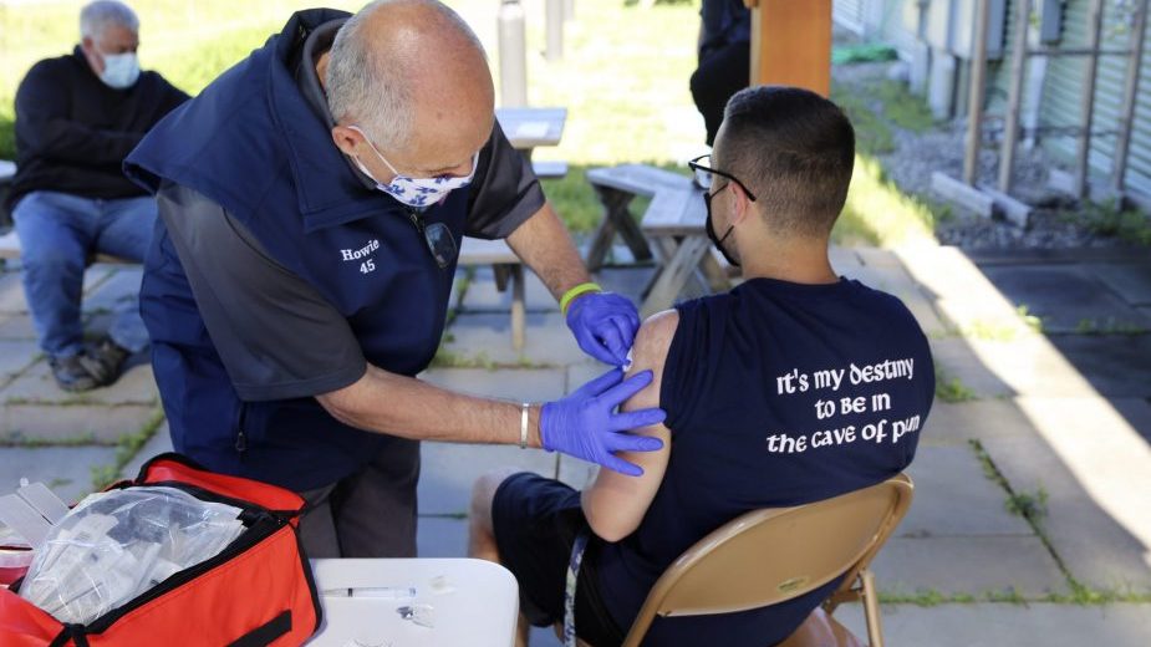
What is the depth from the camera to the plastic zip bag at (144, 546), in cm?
142.1
